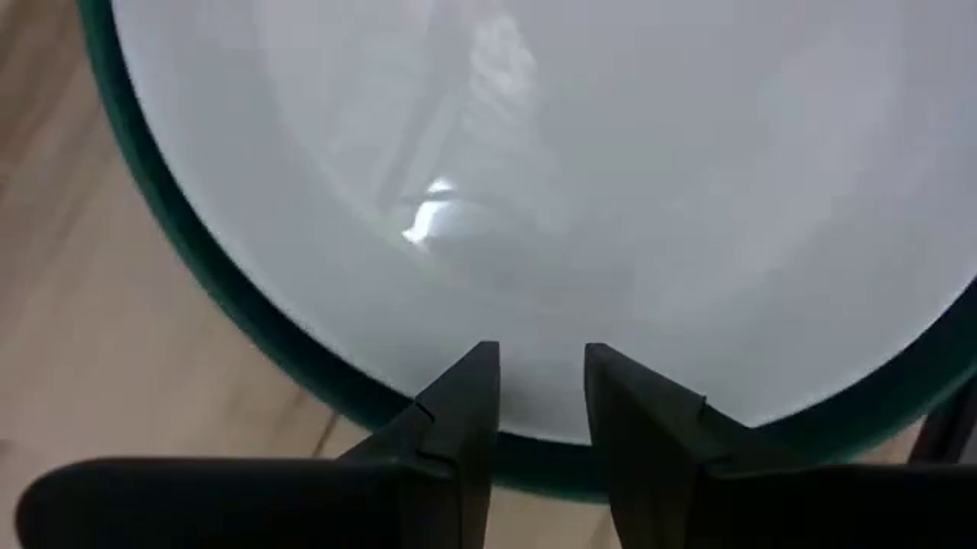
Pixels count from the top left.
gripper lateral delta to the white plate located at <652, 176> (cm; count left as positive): -3.7
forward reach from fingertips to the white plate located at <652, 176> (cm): 5.1
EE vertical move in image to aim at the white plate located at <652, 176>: up
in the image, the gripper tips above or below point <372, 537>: above
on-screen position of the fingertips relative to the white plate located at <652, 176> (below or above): below
